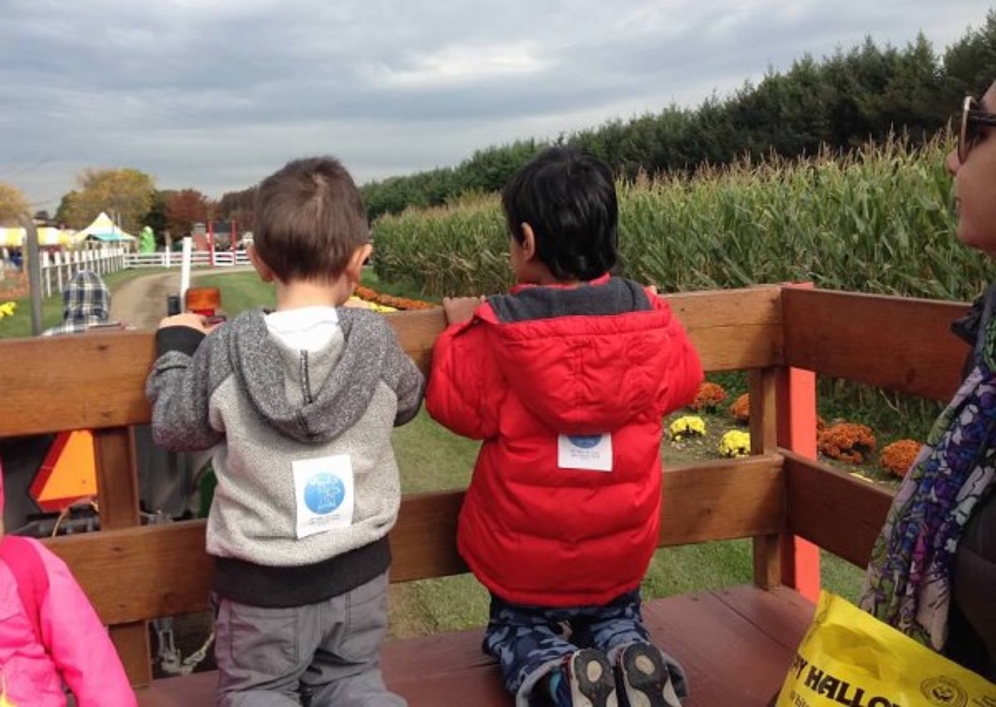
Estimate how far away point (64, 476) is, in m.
3.307
